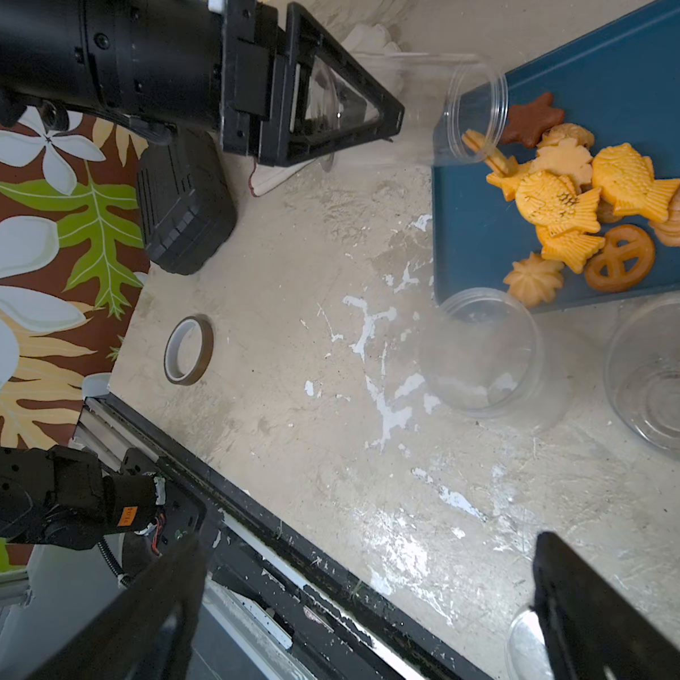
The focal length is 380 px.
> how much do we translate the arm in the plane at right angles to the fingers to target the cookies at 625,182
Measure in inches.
6.9 in right, 2.4 in up
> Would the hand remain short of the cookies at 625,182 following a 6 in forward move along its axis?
yes
